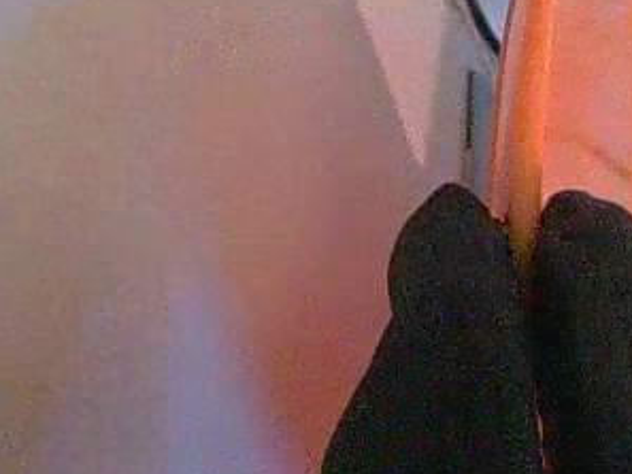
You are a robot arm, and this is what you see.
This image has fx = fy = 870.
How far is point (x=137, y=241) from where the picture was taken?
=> The estimated depth of point (x=137, y=241) from the camera is 15.2 centimetres.
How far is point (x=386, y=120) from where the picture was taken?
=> The estimated depth of point (x=386, y=120) from the camera is 28.6 centimetres.
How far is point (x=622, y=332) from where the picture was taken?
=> The estimated depth of point (x=622, y=332) from the camera is 6.9 centimetres.
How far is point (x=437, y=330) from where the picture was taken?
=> The estimated depth of point (x=437, y=330) from the camera is 7.1 centimetres.
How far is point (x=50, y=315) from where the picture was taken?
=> The estimated depth of point (x=50, y=315) from the camera is 12.9 centimetres.
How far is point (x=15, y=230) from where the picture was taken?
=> The estimated depth of point (x=15, y=230) from the camera is 13.0 centimetres.
